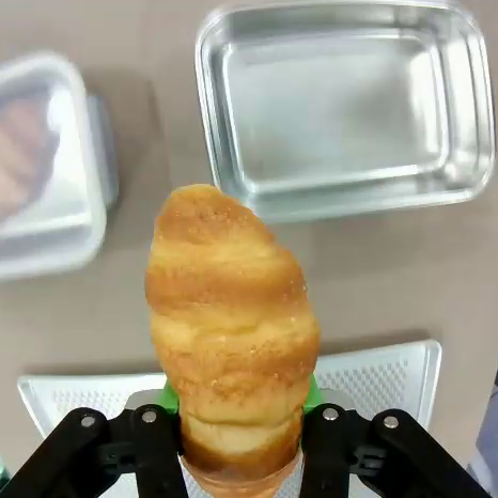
Which one's further back, the bread at (230, 358) or the perforated metal tray at (378, 378)?
Answer: the perforated metal tray
